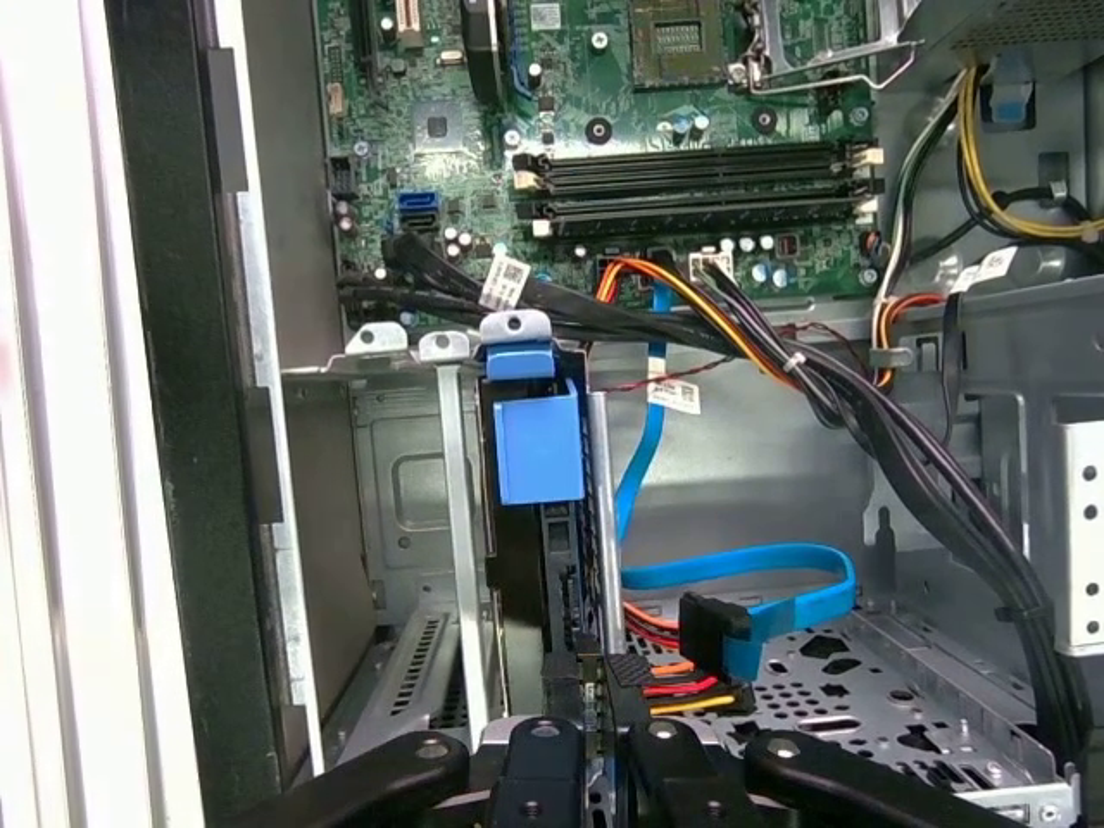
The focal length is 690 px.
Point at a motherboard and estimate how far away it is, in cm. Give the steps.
Location: (564, 137)
Opposite edges: (328, 149), (870, 149)
Span in the image = 870 - 328 = 542 px
Real span ≈ 24.0 cm
Depth = focal length × real span / span in the image = 690 × 24.0 / 542 = 30.6 cm
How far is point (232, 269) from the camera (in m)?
0.155
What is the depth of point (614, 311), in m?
0.250
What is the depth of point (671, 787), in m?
0.093
